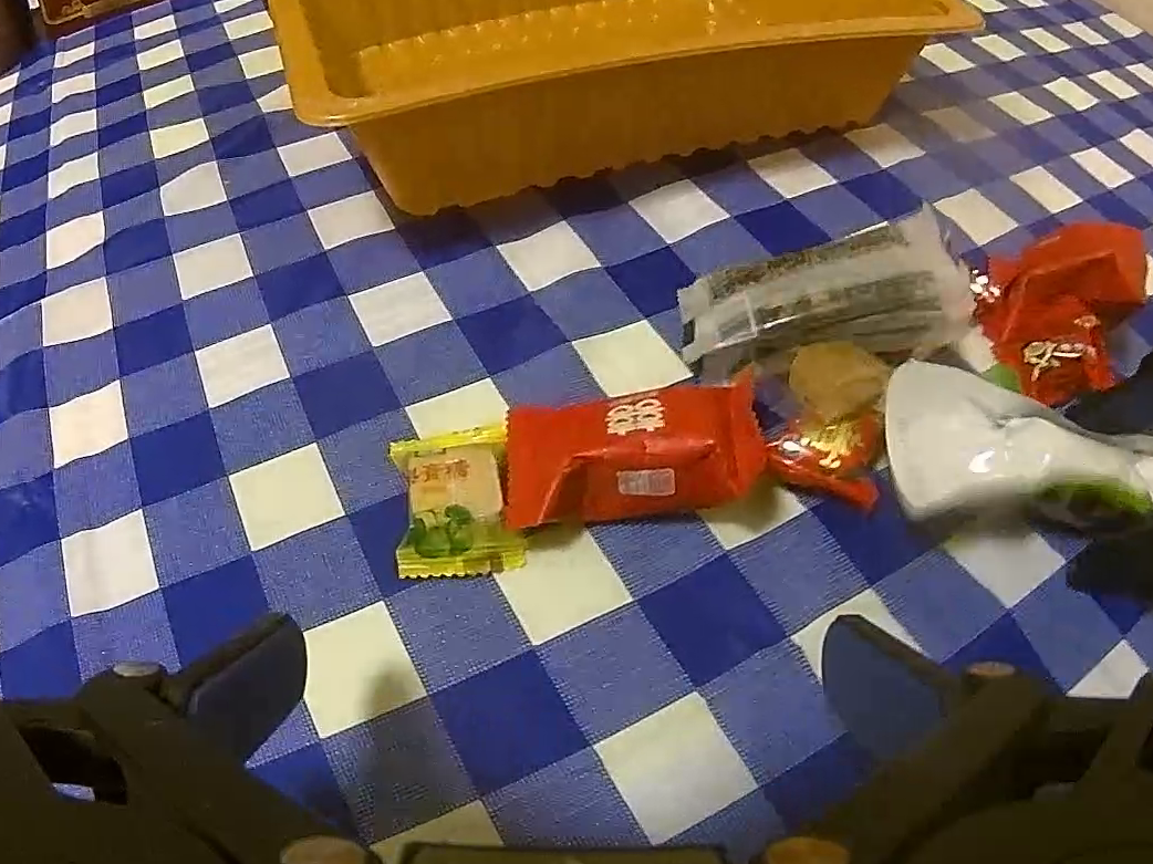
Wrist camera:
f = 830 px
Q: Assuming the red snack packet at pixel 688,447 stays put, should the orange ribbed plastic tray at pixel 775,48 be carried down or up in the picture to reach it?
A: down
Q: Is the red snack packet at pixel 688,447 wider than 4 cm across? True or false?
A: false
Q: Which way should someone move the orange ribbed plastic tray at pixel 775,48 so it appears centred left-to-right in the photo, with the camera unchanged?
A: left
